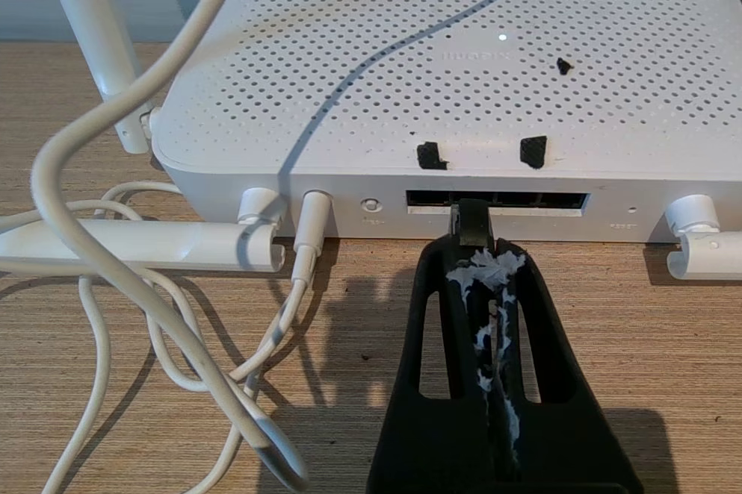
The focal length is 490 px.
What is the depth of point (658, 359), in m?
0.15
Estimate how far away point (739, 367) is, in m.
0.14
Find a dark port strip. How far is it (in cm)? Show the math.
Pixel: (536, 202)
Endpoints: (406, 198), (586, 201)
Size in pixels = √((586 − 406)² + (201 − 198)²) = 180 px
Real size ≈ 5.6 cm
Distance from the camera = focal length × real size / size in pixels = 490 × 5.6 / 180 = 15.2 cm
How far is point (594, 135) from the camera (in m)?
0.14
